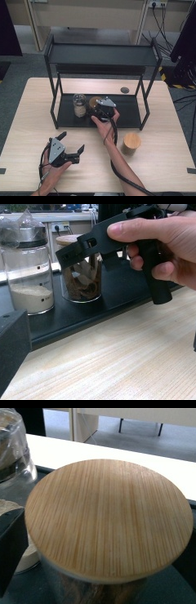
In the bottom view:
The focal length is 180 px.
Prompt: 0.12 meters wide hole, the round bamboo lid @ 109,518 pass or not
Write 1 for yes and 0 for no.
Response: 1

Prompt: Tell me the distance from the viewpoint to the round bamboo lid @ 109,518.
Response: About 6.0 centimeters

